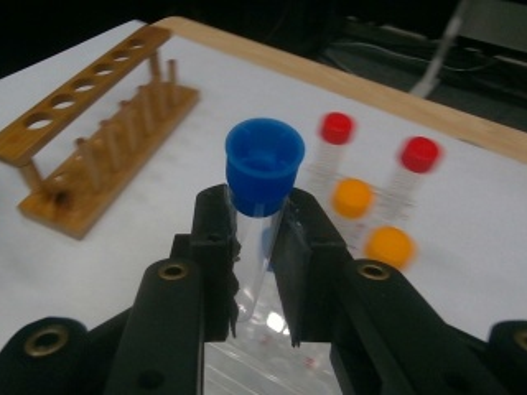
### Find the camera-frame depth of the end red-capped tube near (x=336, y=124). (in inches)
Its depth is about 8.5 inches.

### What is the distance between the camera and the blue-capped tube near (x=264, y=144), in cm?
Close to 6.4 centimetres.

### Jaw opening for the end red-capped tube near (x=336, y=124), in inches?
0.7 inches

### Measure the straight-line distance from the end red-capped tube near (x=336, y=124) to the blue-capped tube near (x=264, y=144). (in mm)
I'd say 169 millimetres.

